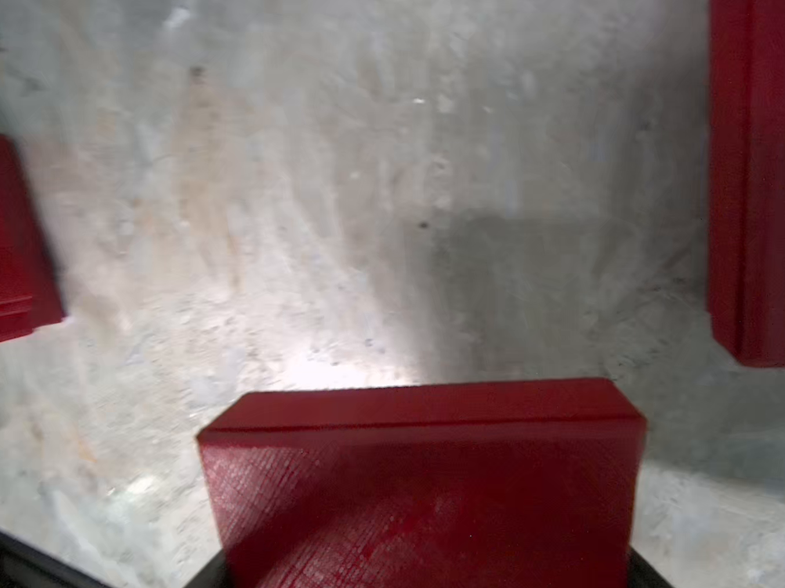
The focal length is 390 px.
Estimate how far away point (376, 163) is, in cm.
12.2
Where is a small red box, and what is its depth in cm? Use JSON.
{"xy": [426, 515], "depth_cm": 7.0}
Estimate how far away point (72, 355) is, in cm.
19.9
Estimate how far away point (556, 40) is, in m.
0.100
